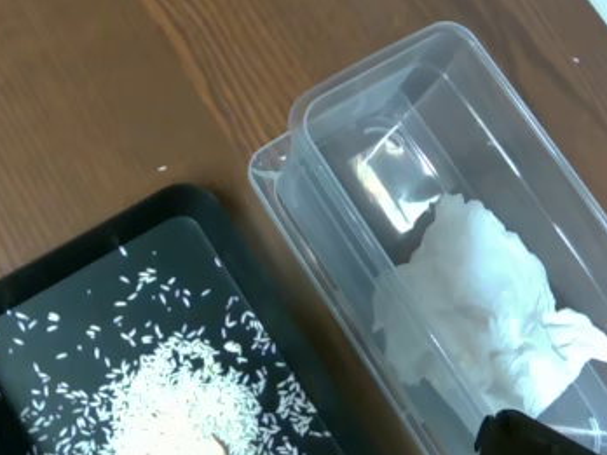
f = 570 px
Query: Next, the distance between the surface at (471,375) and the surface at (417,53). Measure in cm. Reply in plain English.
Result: Around 20.7 centimetres, point to point.
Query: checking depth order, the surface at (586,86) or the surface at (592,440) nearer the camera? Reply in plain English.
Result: The surface at (592,440), it seems.
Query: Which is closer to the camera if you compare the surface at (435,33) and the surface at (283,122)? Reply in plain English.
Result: The surface at (435,33) is closer.
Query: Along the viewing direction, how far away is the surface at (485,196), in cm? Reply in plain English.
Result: Around 41.4 centimetres.
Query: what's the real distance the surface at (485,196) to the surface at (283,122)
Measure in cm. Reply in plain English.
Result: approx 15.3 centimetres
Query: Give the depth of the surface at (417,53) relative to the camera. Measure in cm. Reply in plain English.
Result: I'd estimate 36.4 centimetres.
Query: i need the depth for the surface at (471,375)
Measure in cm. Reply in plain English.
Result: Roughly 37.6 centimetres from the viewpoint.
